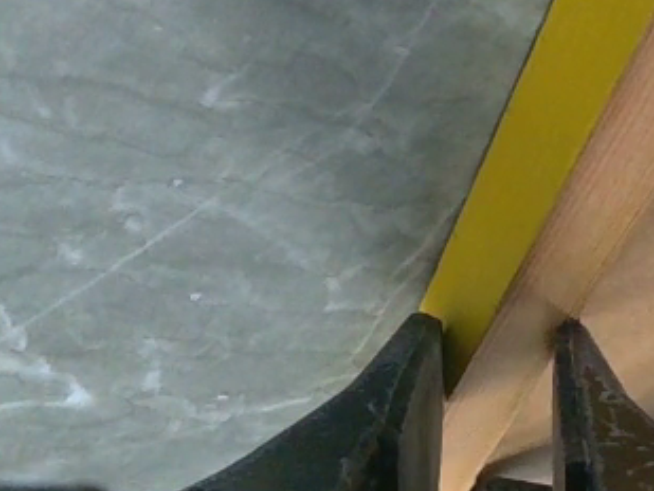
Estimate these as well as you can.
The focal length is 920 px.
Which object, the spot at x=407, y=229 or the spot at x=155, y=39, has more distance to the camera?
the spot at x=407, y=229

Say how far the spot at x=155, y=39 is from the spot at x=407, y=229. (Unit: centimetres)
5 centimeters

Estimate how far from the lens the spot at x=576, y=432 is. (Unit: centimetres)
10 centimeters

Which one is closer up, the spot at x=121, y=426 or the spot at x=178, y=288?
the spot at x=178, y=288

